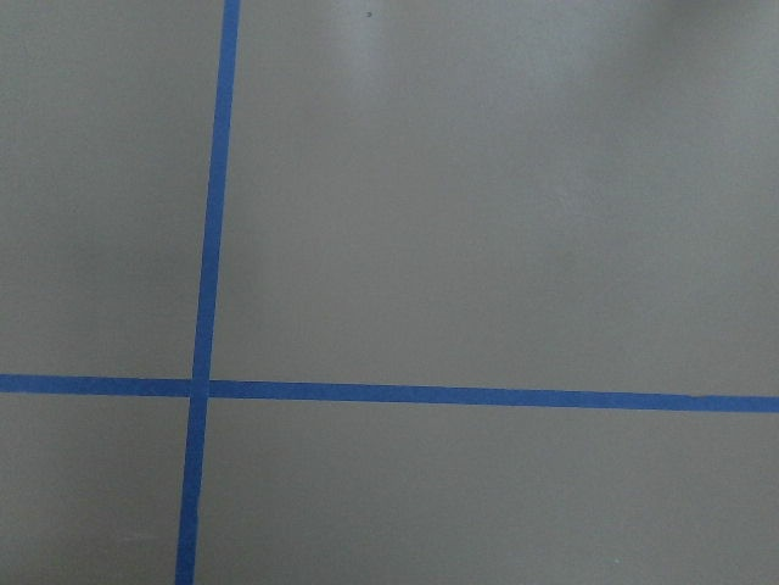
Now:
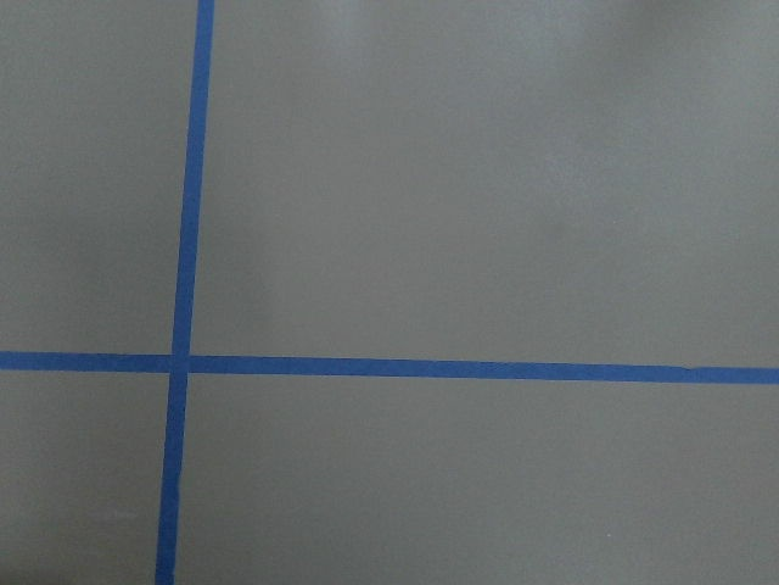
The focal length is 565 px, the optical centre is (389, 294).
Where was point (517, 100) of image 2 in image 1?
[529, 134]
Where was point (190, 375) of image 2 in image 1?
[210, 400]
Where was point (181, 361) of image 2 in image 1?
[201, 385]
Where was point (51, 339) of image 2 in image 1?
[75, 363]
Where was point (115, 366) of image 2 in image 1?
[136, 390]
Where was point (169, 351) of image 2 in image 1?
[190, 376]
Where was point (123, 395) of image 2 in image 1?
[144, 419]
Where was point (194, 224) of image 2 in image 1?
[215, 253]
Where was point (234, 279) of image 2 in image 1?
[253, 306]
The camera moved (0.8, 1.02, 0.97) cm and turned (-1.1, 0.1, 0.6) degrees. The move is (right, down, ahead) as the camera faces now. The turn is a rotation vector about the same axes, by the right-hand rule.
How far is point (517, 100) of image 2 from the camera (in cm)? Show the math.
Match in image 1: (529, 134)
Lens distortion: small
Without the rotation = (529, 134) rotated by (1.1, -0.1, -0.6) degrees = (527, 121)
Parallax in y = 121 - 100 = 21 px
Pixels from centre = 121 - 294 = -173 px
Depth = (focal length * move down - pixels from centre * move ahead) / parallax = (565 * 1.02 - (-173) * 0.97) / 21 = (576.3 - (-167.81)) / 21 = 744.11 / 21 = 35.4 cm
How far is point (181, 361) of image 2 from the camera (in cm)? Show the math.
Match in image 1: (201, 385)
Lens distortion: small
Without the rotation = (201, 385) rotated by (1.1, -0.1, -0.6) degrees = (201, 376)
Parallax in x = 201 - 181 = 20 px
Pixels from centre = 201 - 389 = -188 px
Depth = (focal length * move right - pixels from centre * move ahead) / parallax = (565 * 0.8 - (-188) * 0.97) / 20 = (452 - (-182.36)) / 20 = 634.36 / 20 = 31.7 cm
